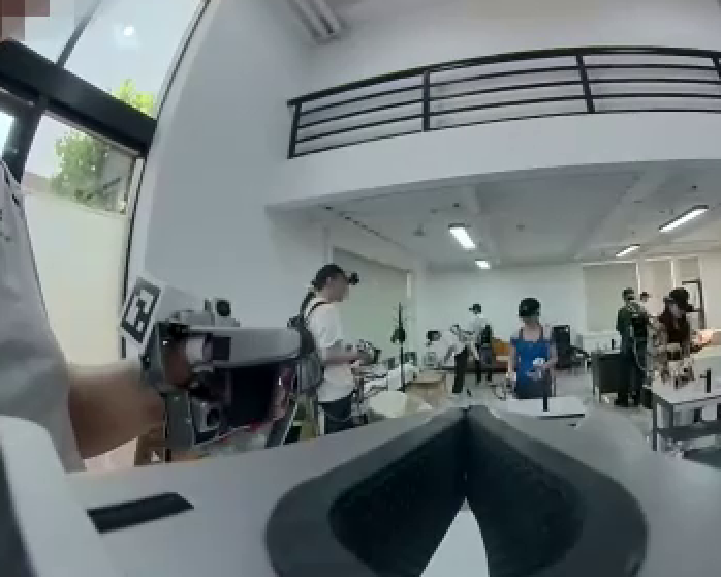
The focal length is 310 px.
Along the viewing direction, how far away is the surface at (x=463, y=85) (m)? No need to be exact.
2.5 meters
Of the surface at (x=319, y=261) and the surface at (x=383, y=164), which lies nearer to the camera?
the surface at (x=383, y=164)
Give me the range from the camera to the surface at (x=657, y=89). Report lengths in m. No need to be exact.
1.6 meters
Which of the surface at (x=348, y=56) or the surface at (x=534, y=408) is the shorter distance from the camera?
the surface at (x=534, y=408)
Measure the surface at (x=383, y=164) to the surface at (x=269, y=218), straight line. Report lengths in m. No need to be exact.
1.4 meters
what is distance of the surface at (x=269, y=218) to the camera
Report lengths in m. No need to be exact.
3.3 meters
